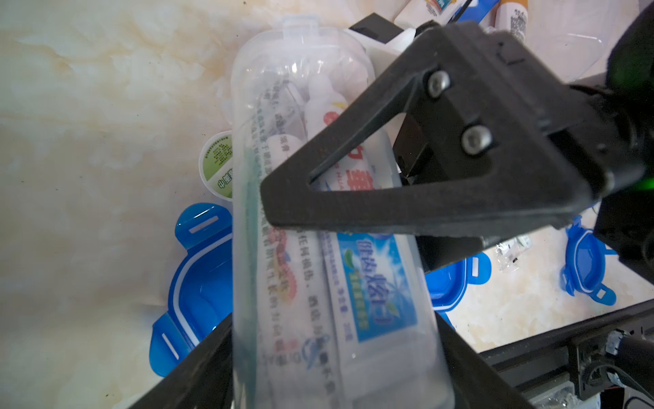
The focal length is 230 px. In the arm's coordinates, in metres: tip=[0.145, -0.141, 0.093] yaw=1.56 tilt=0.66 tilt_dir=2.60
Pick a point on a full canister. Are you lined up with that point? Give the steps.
Full canister: at (269, 71)
Spot straight below the gripper: (329, 325)
Error right in the image ≈ -0.026 m
Error up in the image ≈ 0.101 m
Image right, in the arm's axes = (cos(yaw), sin(yaw)) = (cos(1.56), sin(1.56)) = (0.011, 1.000)
Image up, in the arm's axes = (-sin(yaw), cos(yaw)) = (-1.000, 0.011)
Move = error right × image right + error up × image up = -0.026 × (0.011, 1.000) + 0.101 × (-1.000, 0.011) = (-0.101, -0.025) m
Goal = tip + move = (0.145, -0.141) + (-0.101, -0.025) = (0.044, -0.166) m
Distance to move = √((-0.101)² + (-0.025)²) = 0.104 m
Lined up (within 0.02 m)? 0.104 ≥ 0.02, so no
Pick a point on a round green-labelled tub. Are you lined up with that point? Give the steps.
Round green-labelled tub: at (218, 166)
Spot straight below the gripper: (329, 325)
Error right in the image ≈ -0.052 m
Error up in the image ≈ 0.075 m
Image right, in the arm's axes = (cos(yaw), sin(yaw)) = (cos(1.56), sin(1.56)) = (0.011, 1.000)
Image up, in the arm's axes = (-sin(yaw), cos(yaw)) = (-1.000, 0.011)
Move = error right × image right + error up × image up = -0.052 × (0.011, 1.000) + 0.075 × (-1.000, 0.011) = (-0.076, -0.051) m
Goal = tip + move = (0.145, -0.141) + (-0.076, -0.051) = (0.069, -0.192) m
Distance to move = √((-0.076)² + (-0.051)²) = 0.092 m
Lined up (within 0.02 m)? 0.092 ≥ 0.02, so no
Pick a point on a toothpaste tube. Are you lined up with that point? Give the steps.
Toothpaste tube: at (374, 284)
Spot straight below the gripper: (329, 325)
Error right in the image ≈ 0.001 m
Error up in the image ≈ 0.024 m
Image right, in the arm's axes = (cos(yaw), sin(yaw)) = (cos(1.56), sin(1.56)) = (0.011, 1.000)
Image up, in the arm's axes = (-sin(yaw), cos(yaw)) = (-1.000, 0.011)
Move = error right × image right + error up × image up = 0.001 × (0.011, 1.000) + 0.024 × (-1.000, 0.011) = (-0.024, 0.001) m
Goal = tip + move = (0.145, -0.141) + (-0.024, 0.001) = (0.121, -0.140) m
Distance to move = √((-0.024)² + 0.001²) = 0.024 m
Lined up (within 0.02 m)? 0.024 ≥ 0.02, so no
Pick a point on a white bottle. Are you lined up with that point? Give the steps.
White bottle: at (318, 103)
Spot straight below the gripper: (329, 325)
Error right in the image ≈ -0.009 m
Error up in the image ≈ 0.084 m
Image right, in the arm's axes = (cos(yaw), sin(yaw)) = (cos(1.56), sin(1.56)) = (0.011, 1.000)
Image up, in the arm's axes = (-sin(yaw), cos(yaw)) = (-1.000, 0.011)
Move = error right × image right + error up × image up = -0.009 × (0.011, 1.000) + 0.084 × (-1.000, 0.011) = (-0.084, -0.008) m
Goal = tip + move = (0.145, -0.141) + (-0.084, -0.008) = (0.061, -0.149) m
Distance to move = √((-0.084)² + (-0.008)²) = 0.084 m
Lined up (within 0.02 m)? 0.084 ≥ 0.02, so no
